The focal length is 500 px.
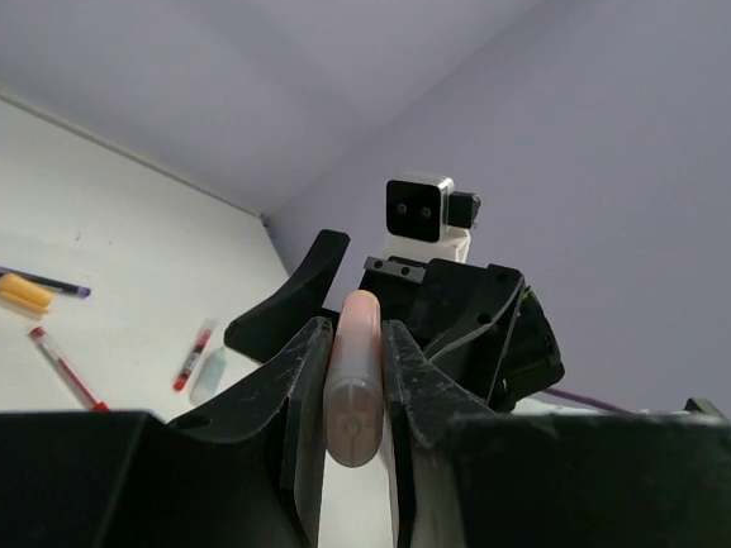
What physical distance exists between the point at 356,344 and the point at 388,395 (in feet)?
0.12

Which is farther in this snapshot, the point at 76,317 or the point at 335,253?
the point at 76,317

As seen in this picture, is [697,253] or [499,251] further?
[499,251]

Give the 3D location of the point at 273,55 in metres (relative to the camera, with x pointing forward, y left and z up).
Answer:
(0.742, 0.138, 0.328)

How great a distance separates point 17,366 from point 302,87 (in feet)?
1.97

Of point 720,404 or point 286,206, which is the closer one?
point 720,404

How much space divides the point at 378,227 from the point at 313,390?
893 millimetres

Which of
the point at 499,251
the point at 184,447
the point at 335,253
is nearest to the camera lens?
the point at 184,447

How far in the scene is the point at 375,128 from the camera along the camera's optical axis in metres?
1.00

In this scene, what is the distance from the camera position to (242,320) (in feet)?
0.81

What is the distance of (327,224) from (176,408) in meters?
0.58

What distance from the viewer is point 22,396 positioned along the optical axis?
1.257 feet

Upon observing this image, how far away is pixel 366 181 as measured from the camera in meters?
1.00

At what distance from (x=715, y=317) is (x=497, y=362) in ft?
2.04

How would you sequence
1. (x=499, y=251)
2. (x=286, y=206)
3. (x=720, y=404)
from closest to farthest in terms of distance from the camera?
(x=720, y=404) → (x=499, y=251) → (x=286, y=206)

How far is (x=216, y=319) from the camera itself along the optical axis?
2.196 feet

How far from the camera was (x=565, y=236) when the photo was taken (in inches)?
32.20

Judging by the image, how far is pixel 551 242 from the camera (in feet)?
2.71

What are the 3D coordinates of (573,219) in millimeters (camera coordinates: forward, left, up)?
(817, -347, 91)

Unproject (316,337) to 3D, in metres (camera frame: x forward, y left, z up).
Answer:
(0.125, 0.012, -0.016)

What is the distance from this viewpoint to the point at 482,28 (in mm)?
906

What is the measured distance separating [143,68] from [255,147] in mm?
248

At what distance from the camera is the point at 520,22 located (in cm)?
92.1
